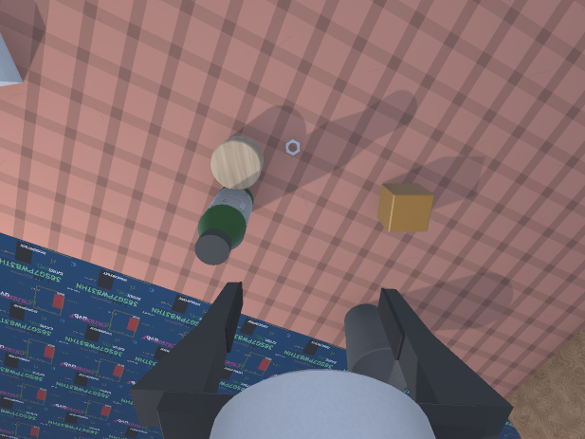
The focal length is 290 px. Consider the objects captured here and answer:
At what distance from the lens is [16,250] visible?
3.820 feet

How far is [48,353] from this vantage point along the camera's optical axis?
1381 mm

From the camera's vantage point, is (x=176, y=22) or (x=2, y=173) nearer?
(x=176, y=22)

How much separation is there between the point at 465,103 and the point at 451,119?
0.069 feet

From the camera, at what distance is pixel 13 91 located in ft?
1.030

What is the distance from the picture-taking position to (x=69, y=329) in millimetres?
1328

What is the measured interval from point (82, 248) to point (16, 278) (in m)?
1.226

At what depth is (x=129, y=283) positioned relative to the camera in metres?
1.240

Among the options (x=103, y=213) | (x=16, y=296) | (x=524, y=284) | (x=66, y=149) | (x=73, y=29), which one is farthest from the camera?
(x=16, y=296)

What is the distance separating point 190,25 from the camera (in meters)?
0.295

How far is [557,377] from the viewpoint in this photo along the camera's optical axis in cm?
47.6

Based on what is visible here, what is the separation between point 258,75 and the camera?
0.315 m

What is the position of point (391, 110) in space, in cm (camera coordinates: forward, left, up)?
(33.2, -11.3, 12.5)

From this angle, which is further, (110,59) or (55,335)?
(55,335)

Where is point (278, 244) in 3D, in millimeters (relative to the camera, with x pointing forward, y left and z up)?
(396, 20, -34)

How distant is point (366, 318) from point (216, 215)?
0.862 feet

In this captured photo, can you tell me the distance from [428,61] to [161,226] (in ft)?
1.226
